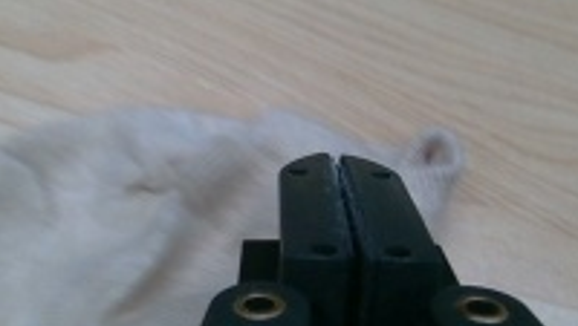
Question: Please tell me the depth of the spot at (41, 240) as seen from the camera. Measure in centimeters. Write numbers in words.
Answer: Fourteen centimetres.

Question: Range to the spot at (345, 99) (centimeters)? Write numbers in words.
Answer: Seventeen centimetres.

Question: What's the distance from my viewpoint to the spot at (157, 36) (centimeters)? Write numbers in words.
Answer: Eighteen centimetres.

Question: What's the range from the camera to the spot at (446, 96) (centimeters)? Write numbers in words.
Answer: Eighteen centimetres.

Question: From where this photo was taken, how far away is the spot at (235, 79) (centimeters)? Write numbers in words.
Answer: Seventeen centimetres.

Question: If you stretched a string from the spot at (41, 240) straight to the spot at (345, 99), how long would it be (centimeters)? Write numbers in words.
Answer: Nine centimetres.

